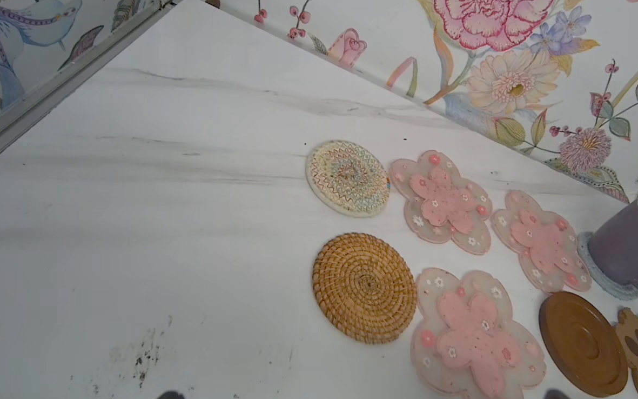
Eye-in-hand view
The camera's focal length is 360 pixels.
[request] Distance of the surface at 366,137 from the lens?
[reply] Somewhere near 0.484 metres.
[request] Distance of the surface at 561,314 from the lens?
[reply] Somewhere near 0.387 metres.
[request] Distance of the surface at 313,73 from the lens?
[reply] Somewhere near 0.533 metres.
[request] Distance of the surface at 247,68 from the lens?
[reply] Somewhere near 0.492 metres.
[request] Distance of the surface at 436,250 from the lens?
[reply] Somewhere near 0.404 metres.
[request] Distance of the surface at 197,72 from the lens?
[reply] Somewhere near 0.460 metres.
